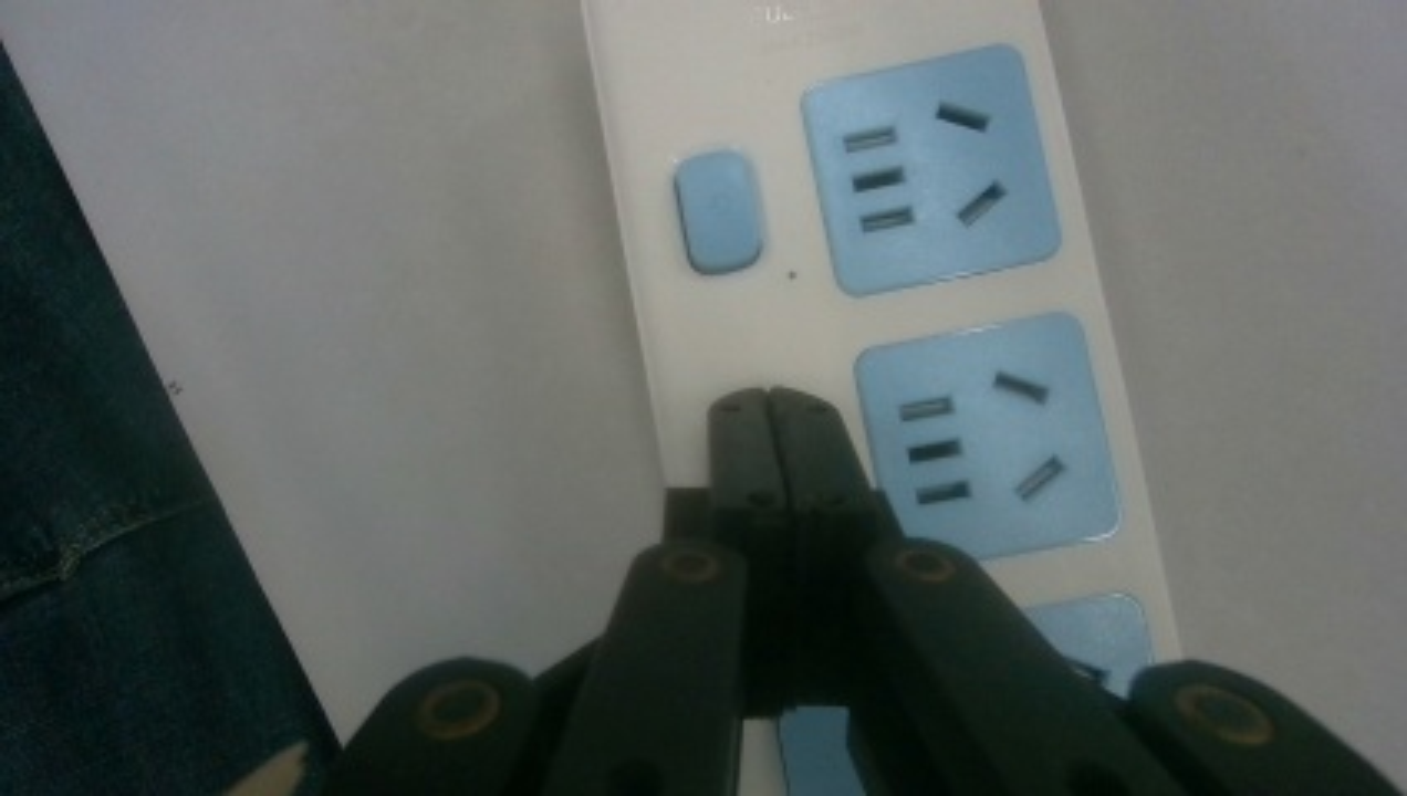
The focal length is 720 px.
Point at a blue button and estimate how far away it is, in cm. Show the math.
Position in the image: (718, 210)
Opposite edges: (710, 151), (727, 269)
Apparent size = sqrt((727 - 710)^2 + (269 - 151)^2) = 119 px
Real size ≈ 1.8 cm
Depth = focal length * real size / apparent size = 720 * 1.8 / 119 = 10.9 cm
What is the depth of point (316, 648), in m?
0.14
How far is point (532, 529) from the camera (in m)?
0.14
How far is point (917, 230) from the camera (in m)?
0.11
